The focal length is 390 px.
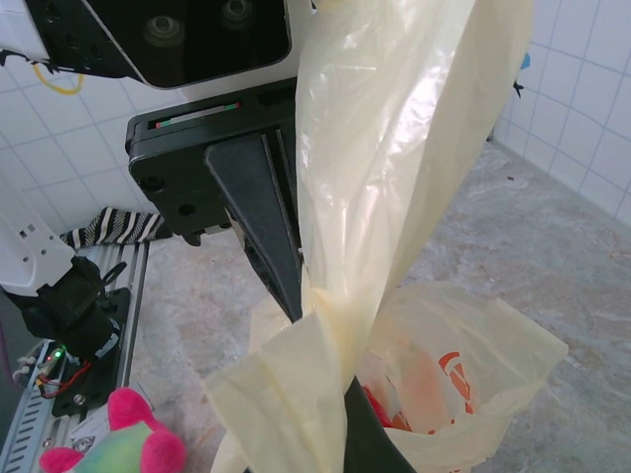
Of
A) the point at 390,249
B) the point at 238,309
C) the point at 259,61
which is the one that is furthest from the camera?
the point at 238,309

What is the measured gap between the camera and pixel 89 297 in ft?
1.549

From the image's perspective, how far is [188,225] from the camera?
0.154 meters

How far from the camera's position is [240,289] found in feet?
1.916

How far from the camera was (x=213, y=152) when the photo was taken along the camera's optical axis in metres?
0.123

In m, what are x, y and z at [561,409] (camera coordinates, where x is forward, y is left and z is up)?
(0.381, -0.246, -0.173)

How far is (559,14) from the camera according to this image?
59.7cm

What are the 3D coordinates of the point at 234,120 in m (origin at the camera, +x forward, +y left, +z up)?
(0.129, 0.027, 0.039)

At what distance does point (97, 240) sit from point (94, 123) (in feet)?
0.704

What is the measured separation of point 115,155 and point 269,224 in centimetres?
69.6

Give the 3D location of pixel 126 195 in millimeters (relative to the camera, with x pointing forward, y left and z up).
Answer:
(751, 365, 78)

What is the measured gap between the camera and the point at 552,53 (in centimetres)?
62.9

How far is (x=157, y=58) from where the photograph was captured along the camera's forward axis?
10.1cm

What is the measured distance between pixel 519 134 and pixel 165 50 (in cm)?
81.0

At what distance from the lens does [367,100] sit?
8.8 cm

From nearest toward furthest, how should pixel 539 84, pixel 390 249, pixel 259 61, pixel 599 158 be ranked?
pixel 390 249 < pixel 259 61 < pixel 599 158 < pixel 539 84

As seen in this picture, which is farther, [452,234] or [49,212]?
[49,212]

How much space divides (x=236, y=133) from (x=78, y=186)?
723mm

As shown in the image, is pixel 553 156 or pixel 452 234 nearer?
pixel 452 234

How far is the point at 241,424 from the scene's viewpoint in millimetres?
61

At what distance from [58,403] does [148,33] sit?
531 millimetres

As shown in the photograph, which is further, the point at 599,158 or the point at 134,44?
the point at 599,158

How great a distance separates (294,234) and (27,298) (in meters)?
0.439
